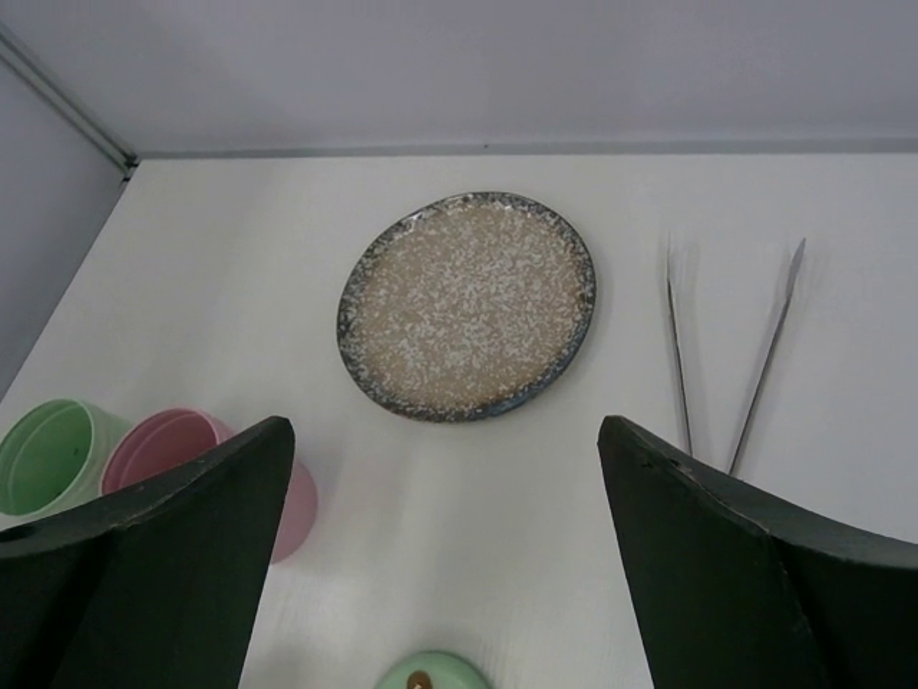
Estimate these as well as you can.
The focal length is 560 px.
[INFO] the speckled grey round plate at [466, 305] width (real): 0.273 m
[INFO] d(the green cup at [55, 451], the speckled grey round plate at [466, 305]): 0.417 m
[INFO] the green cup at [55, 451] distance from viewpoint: 0.519 m
